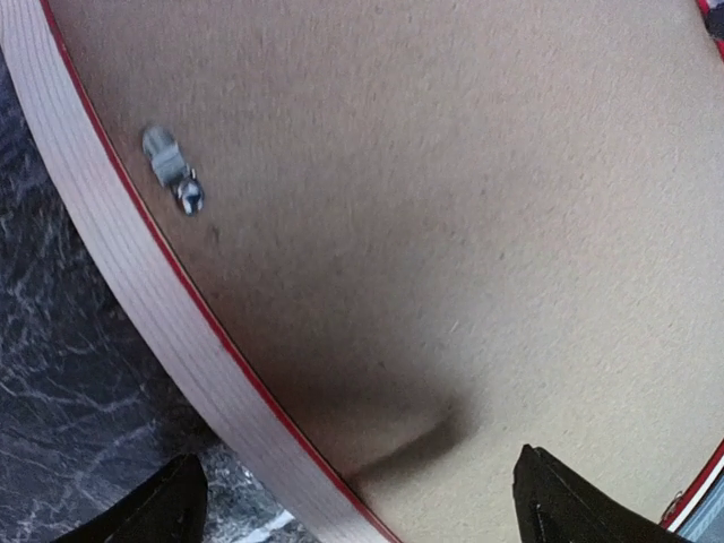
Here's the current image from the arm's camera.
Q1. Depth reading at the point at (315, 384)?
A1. About 100 millimetres.

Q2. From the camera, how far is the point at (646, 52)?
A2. About 117 millimetres.

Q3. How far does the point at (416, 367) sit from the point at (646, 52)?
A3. About 167 millimetres.

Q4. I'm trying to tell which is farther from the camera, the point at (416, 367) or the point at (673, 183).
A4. The point at (673, 183).

